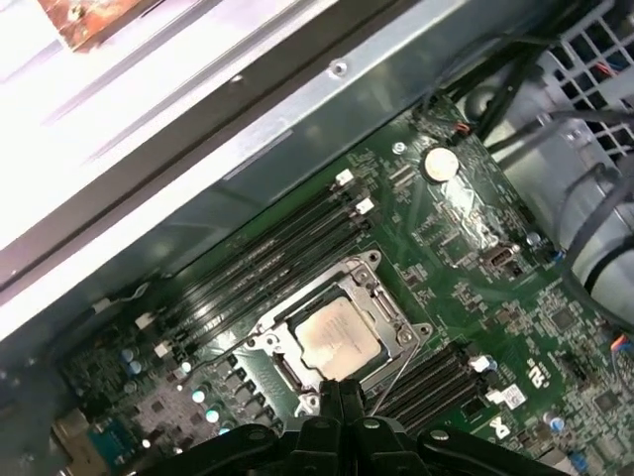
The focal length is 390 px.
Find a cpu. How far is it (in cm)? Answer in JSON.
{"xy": [340, 340], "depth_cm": 23.9}
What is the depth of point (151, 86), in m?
0.271
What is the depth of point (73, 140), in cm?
27.3
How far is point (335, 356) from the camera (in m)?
0.239
